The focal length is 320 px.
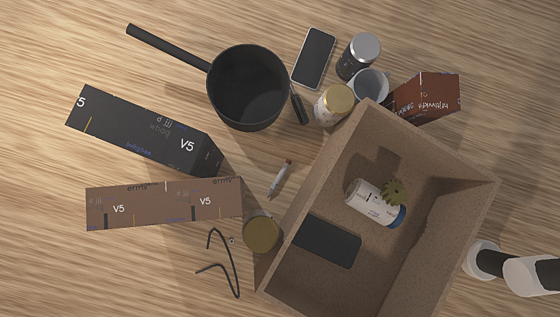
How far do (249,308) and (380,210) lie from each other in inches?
13.89

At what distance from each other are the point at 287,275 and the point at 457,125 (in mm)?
546

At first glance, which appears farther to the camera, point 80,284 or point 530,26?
point 530,26

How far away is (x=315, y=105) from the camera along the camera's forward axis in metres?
0.71

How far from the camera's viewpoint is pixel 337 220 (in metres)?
0.72

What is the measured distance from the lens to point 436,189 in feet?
2.47

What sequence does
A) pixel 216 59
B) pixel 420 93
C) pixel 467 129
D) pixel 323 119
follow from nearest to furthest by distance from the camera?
pixel 420 93 < pixel 216 59 < pixel 323 119 < pixel 467 129

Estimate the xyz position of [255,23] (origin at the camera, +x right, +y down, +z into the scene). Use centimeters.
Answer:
(-5.8, -32.3, 75.4)

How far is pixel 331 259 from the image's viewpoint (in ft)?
2.31

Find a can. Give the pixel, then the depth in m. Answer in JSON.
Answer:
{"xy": [358, 55], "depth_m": 0.640}

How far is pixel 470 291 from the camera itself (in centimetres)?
73.9

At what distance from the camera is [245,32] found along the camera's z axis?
0.75m

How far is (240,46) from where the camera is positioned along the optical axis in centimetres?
65.0

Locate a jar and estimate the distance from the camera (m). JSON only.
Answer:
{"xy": [260, 231], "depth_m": 0.558}

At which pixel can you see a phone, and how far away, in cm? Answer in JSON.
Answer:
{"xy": [312, 59], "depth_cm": 75.0}

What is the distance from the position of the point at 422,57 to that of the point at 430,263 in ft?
1.61

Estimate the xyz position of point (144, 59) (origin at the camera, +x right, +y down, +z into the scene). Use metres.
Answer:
(-0.308, -0.225, 0.721)

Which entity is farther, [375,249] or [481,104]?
[481,104]

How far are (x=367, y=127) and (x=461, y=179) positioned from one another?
0.22m

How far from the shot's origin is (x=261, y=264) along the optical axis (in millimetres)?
636
